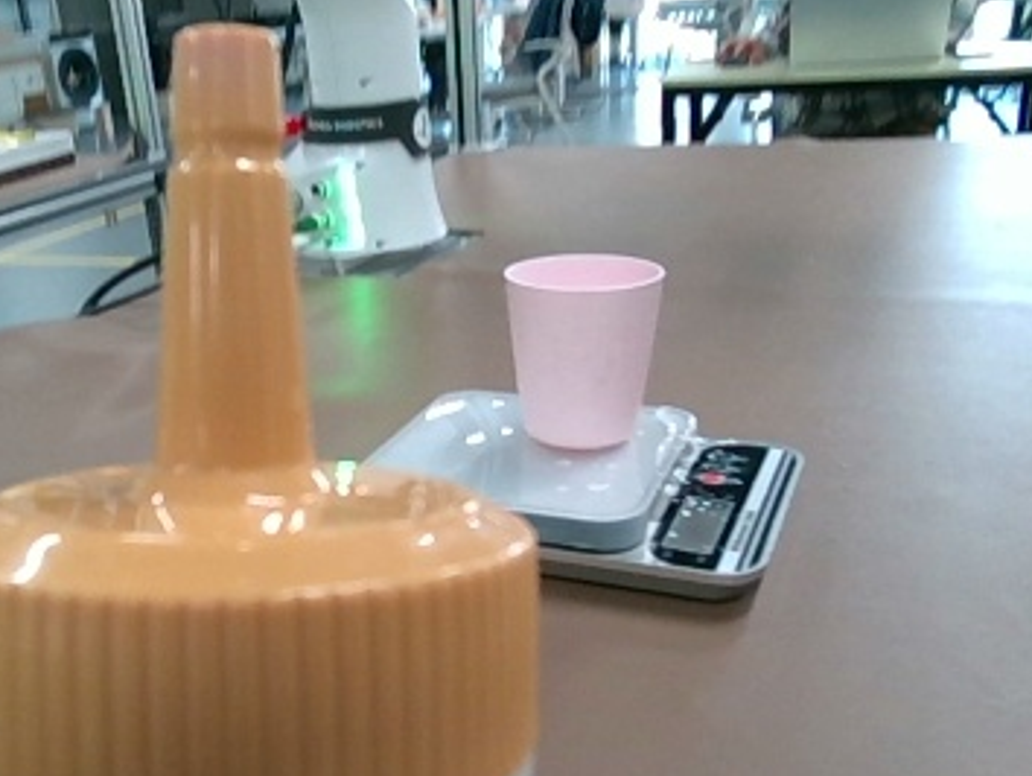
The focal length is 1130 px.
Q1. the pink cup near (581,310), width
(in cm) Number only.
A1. 6.5

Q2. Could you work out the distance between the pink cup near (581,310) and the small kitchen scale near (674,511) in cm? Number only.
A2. 10.3

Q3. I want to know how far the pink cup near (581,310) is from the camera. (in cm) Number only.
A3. 51.6

